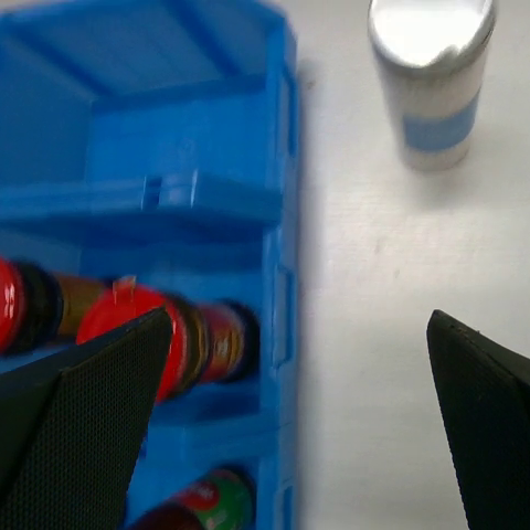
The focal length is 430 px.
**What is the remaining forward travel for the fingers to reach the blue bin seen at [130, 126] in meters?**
Approximately 0.286 m

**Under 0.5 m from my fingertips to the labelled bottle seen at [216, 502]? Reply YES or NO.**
YES

